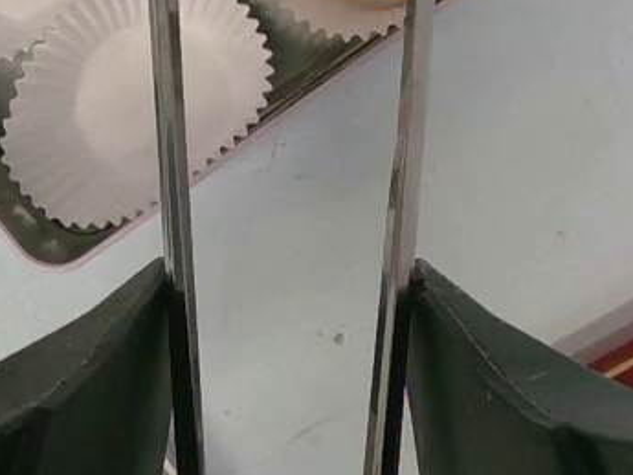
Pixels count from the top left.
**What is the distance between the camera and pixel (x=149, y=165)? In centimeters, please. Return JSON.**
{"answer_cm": 22.3}

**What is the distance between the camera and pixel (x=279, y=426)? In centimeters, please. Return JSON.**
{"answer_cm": 25.8}

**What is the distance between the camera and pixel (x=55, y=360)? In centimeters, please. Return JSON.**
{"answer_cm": 9.3}

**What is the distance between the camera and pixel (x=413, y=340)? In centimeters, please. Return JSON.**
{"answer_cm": 12.6}

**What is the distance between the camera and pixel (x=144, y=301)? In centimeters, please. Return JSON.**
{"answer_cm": 11.6}

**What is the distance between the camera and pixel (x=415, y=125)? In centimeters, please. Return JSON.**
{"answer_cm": 24.1}

